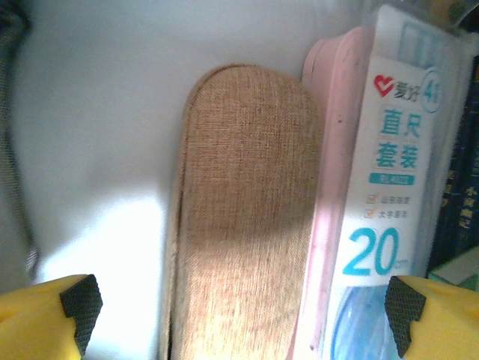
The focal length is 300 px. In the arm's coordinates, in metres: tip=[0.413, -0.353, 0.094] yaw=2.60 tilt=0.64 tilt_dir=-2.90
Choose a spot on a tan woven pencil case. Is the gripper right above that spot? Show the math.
Tan woven pencil case: pixel (247, 203)
Spot straight below the gripper: (209, 266)
Gap right in the image: about 0.016 m
Gap up in the image: about 0.025 m
Image right, in the arm's axes = (cos(yaw), sin(yaw)) = (cos(2.60), sin(2.60)) = (-0.857, 0.516)
Image up, in the arm's axes = (-sin(yaw), cos(yaw)) = (-0.516, -0.857)
Move = gap right * image right + gap up * image up = 0.016 * (-0.857, 0.516) + 0.025 * (-0.516, -0.857) = (-0.027, -0.013) m
New position = tip + move = (0.413, -0.353) + (-0.027, -0.013) = (0.386, -0.366) m
Length of the move = sqrt((-0.027)^2 + (-0.013)^2) = 0.030 m
Lined up (within 0.02 m)? 0.030 >= 0.02, so no
